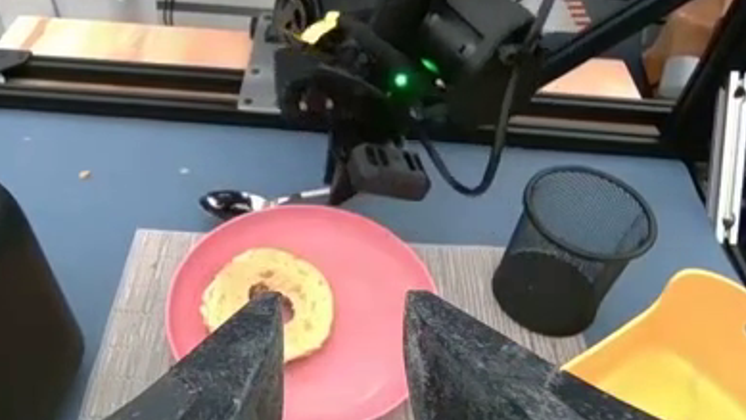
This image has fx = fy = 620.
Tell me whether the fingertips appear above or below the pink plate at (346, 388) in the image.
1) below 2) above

2

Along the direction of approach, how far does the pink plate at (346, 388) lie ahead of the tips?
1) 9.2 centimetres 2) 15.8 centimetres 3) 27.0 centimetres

3

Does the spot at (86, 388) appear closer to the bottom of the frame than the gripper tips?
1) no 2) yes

2

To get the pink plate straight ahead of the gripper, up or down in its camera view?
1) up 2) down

2

